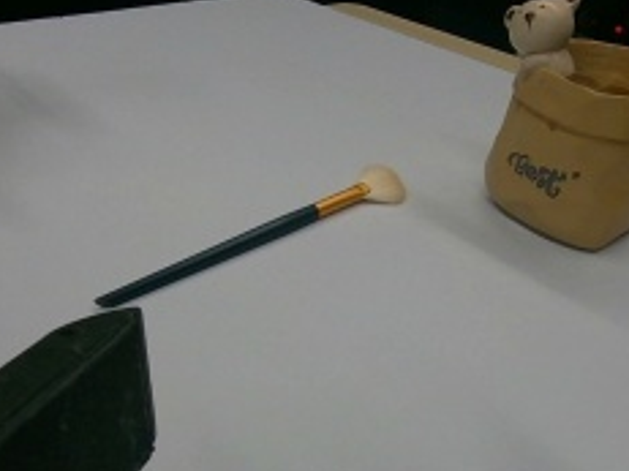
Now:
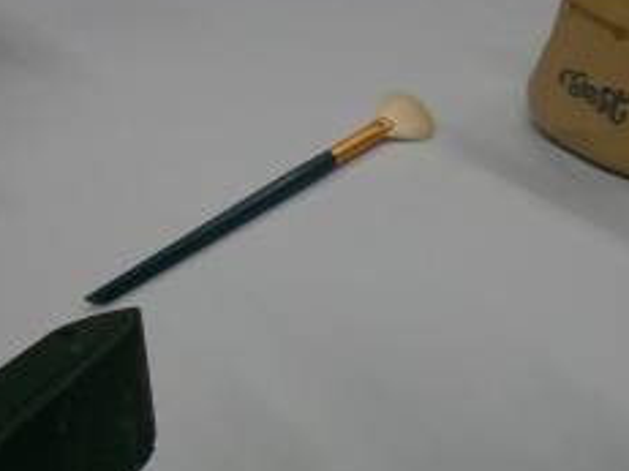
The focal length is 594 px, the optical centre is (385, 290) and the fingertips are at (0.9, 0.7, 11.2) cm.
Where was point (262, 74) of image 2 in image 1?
[263, 144]
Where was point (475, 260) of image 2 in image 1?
[428, 296]
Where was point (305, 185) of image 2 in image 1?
[291, 231]
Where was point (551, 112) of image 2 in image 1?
[502, 188]
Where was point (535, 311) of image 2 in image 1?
[475, 338]
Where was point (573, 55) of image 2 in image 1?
[518, 142]
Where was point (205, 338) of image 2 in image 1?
[194, 342]
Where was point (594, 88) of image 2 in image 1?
[535, 168]
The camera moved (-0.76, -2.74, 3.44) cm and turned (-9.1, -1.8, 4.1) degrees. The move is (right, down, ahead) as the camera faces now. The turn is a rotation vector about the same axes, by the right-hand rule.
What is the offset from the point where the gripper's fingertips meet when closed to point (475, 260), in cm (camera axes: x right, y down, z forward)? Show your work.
Match in image 1: (428, 296)
Lens distortion: small
Corrected for the turn = (428, 296) rotated by (9.1, 1.8, -4.1) degrees = (444, 197)
Disparity in y = 197 - 260 = -63 px
Pixels from centre = 197 - 290 = -93 px
Depth = (focal length * move down - pixels from centre * move ahead) / disparity = (594 * (-2.74) - (-93) * 3.44) / (-63) = (-1627.56 - (-319.92)) / (-63) = -1307.64 / (-63) = 20.8 cm
Right of the camera = (x - centre x) * depth / focal length = (475 - 385) * 20.8 / 594 = 3.2 cm
Down from the camera = (y - centre y) * depth / focal length = (260 - 290) * 20.8 / 594 = -1.1 cm
From the fingertips = (right, down, depth) - fingertips = (3.2, -1.1, 20.8) - (0.9, 0.7, 11.2) = (2.3, -1.8, 9.6) cm
Would the fingertips close on that exact spot? no
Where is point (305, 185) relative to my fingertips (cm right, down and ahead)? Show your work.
Match in image 1: (291, 231)
Lens distortion: small
Corrected for the turn = (291, 231) rotated by (9.1, 1.8, -4.1) degrees = (300, 140)
Disparity in y = 140 - 185 = -45 px
Pixels from centre = 140 - 290 = -150 px
Depth = (focal length * move down - pixels from centre * move ahead) / disparity = (594 * (-2.74) - (-150) * 3.44) / (-45) = (-1627.56 - (-516)) / (-45) = -1111.56 / (-45) = 24.7 cm
Right of the camera = (x - centre x) * depth / focal length = (305 - 385) * 24.7 / 594 = -3.3 cm
Down from the camera = (y - centre y) * depth / focal length = (185 - 290) * 24.7 / 594 = -4.4 cm
From the fingertips = (right, down, depth) - fingertips = (-3.3, -4.4, 24.7) - (0.9, 0.7, 11.2) = (-4.2, -5.1, 13.5) cm
Would the fingertips close on that exact spot? no
